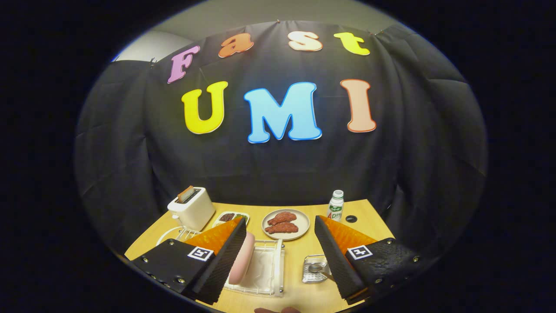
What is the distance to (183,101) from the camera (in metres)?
0.576

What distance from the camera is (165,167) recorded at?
2.325 ft

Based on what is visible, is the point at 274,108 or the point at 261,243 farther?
the point at 274,108

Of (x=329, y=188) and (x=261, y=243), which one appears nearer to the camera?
(x=261, y=243)

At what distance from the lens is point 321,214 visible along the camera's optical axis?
616mm

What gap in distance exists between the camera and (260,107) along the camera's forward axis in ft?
1.931

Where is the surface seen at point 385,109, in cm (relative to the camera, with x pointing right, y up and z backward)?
(51.8, 30.1, -52.3)

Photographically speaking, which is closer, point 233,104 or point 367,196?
point 233,104

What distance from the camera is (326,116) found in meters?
0.568

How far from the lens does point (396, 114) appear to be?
520 millimetres

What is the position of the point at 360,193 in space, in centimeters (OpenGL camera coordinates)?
(42.9, -19.5, -68.2)

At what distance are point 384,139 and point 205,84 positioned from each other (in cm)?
97.7

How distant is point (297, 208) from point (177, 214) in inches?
22.19

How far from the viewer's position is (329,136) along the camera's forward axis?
1.957 ft

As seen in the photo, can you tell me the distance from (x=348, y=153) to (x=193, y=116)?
0.804 meters

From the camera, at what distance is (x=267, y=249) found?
40.8cm

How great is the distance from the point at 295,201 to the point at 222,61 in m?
0.953

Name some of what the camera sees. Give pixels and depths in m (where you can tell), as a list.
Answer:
- small white bottle (335, 205): 0.452 m
- small rectangular tray (236, 214): 0.632 m
- table (299, 291)
- white toaster (192, 209): 0.475 m
